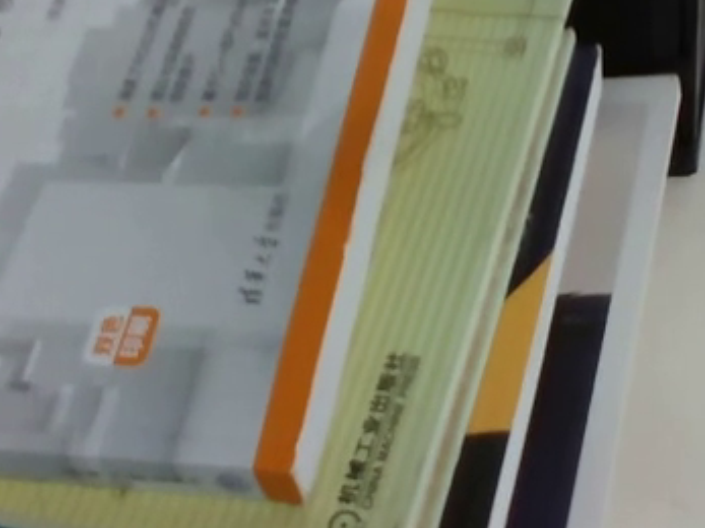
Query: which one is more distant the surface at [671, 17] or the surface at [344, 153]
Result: The surface at [671, 17]
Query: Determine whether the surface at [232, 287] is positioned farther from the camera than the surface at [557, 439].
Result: No
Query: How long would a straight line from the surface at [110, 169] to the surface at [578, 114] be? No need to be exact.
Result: 124 mm
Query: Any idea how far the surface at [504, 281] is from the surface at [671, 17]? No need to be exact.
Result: 116 mm
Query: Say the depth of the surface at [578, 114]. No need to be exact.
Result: 328 mm
